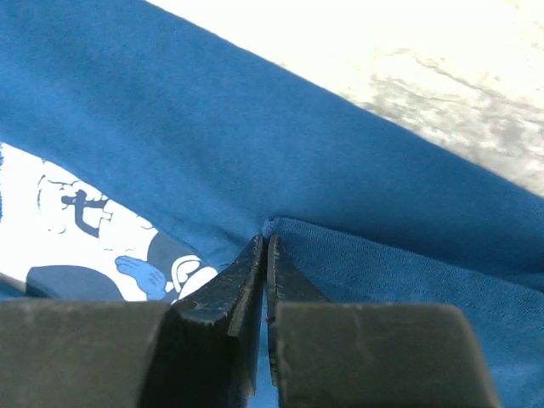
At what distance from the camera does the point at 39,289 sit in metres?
0.191

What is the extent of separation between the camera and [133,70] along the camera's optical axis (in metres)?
0.128

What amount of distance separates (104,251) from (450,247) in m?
0.167

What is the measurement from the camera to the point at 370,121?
13.0 cm

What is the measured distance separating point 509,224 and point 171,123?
0.142 meters

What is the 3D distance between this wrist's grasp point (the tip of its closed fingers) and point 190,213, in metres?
0.037

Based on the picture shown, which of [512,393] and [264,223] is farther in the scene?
[512,393]

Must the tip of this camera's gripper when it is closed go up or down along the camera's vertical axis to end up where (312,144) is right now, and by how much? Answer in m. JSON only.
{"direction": "up", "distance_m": 0.041}

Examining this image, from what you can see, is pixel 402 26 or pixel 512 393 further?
pixel 512 393

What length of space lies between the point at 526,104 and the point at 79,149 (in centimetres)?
18.3

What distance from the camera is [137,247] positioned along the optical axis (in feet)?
0.557

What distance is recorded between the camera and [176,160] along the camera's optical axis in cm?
13.9

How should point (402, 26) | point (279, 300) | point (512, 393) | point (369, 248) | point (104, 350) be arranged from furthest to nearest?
point (512, 393)
point (369, 248)
point (402, 26)
point (279, 300)
point (104, 350)

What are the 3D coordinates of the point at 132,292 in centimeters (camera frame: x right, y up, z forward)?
(-8.0, -4.9, 18.2)

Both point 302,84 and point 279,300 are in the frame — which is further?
point 302,84

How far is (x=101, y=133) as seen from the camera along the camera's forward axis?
0.458 ft

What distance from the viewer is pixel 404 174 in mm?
134

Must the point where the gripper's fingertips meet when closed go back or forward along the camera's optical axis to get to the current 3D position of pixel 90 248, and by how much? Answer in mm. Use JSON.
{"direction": "forward", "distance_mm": 25}

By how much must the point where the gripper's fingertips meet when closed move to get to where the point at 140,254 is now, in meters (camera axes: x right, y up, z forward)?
(-0.066, -0.008, 0.022)

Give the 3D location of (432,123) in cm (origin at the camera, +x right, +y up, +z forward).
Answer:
(6.0, 3.1, 13.0)

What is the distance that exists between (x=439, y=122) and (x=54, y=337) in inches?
5.36

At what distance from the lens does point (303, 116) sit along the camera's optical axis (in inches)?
5.17

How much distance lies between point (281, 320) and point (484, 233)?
134 mm

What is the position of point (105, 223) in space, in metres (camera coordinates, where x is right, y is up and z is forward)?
(-0.087, -0.011, 0.167)

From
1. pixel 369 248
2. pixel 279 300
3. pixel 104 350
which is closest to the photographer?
pixel 104 350

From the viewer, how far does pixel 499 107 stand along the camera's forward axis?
124mm

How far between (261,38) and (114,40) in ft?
0.183
